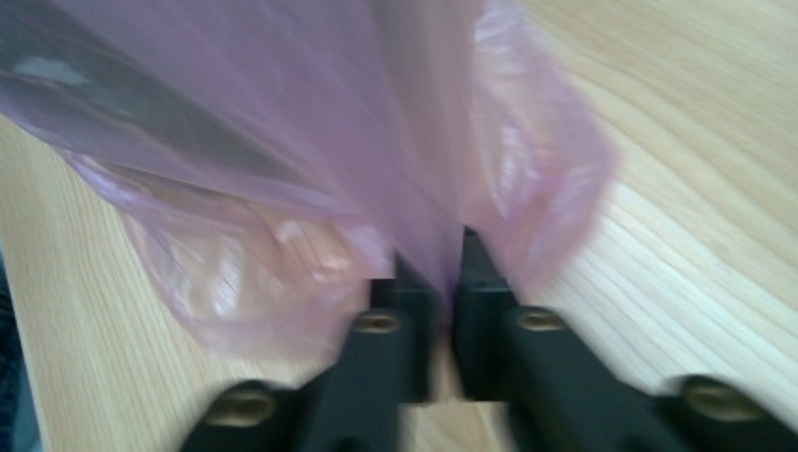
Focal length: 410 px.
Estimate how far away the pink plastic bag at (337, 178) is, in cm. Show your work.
True span ≈ 22.1 cm
Opposite edges: (85, 178), (606, 178)
Apparent span = 606 - 85 = 521 px
Distance = focal length × true span / apparent span = 410 × 22.1 / 521 = 17.4 cm
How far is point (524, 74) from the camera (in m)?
0.179
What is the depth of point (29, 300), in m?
0.163
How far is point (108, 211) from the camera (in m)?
0.178
